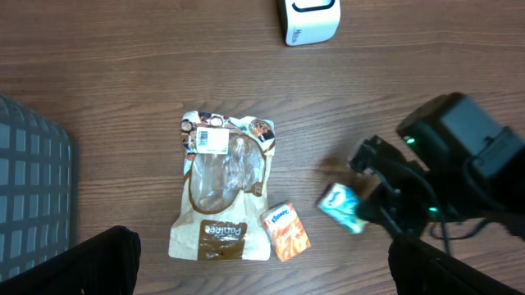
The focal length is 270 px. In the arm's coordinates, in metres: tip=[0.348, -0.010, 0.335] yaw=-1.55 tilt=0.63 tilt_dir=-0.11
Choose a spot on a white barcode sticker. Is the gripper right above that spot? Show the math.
White barcode sticker: at (212, 136)
Where the gripper would land: (243, 204)
Gap right in the picture ~ -0.050 m
Gap up in the picture ~ 0.103 m
Picture right, in the arm's axes = (cos(yaw), sin(yaw)) = (cos(-1.55), sin(-1.55)) = (0.021, -1.000)
Picture up, in the arm's axes = (-sin(yaw), cos(yaw)) = (1.000, 0.021)
Move = gap right * picture right + gap up * picture up = -0.050 * (0.021, -1.000) + 0.103 * (1.000, 0.021) = (0.102, 0.052) m
New position = tip + move = (0.348, -0.010) + (0.102, 0.052) = (0.450, 0.042) m
Length of the move = sqrt(0.102**2 + 0.052**2) = 0.114 m
Lined up (within 0.02 m)? 0.114 >= 0.02, so no
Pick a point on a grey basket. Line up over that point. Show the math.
Grey basket: at (38, 170)
Where the gripper would land: (243, 204)
Gap right in the picture ~ -0.243 m
Gap up in the picture ~ 0.041 m
Picture right, in the arm's axes = (cos(yaw), sin(yaw)) = (cos(-1.55), sin(-1.55)) = (0.021, -1.000)
Picture up, in the arm's axes = (-sin(yaw), cos(yaw)) = (1.000, 0.021)
Move = gap right * picture right + gap up * picture up = -0.243 * (0.021, -1.000) + 0.041 * (1.000, 0.021) = (0.036, 0.244) m
New position = tip + move = (0.348, -0.010) + (0.036, 0.244) = (0.384, 0.234) m
Length of the move = sqrt(0.036**2 + 0.244**2) = 0.247 m
Lined up already (within 0.02 m)? 0.247 >= 0.02, so no
